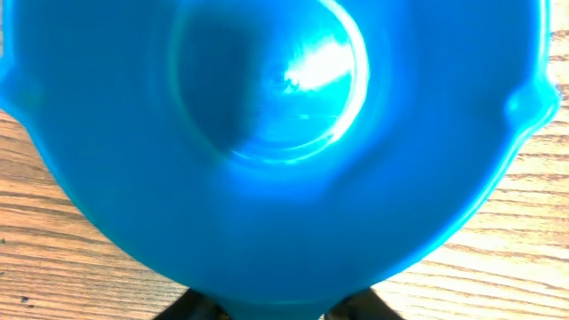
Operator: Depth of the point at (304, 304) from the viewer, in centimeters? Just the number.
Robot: 6
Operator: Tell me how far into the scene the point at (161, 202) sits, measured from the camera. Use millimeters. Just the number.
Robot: 72
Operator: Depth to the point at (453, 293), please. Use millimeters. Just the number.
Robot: 125
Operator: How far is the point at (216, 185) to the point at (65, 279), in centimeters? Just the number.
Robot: 9
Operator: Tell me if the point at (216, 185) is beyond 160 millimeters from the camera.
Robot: no
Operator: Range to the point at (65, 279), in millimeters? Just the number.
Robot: 116
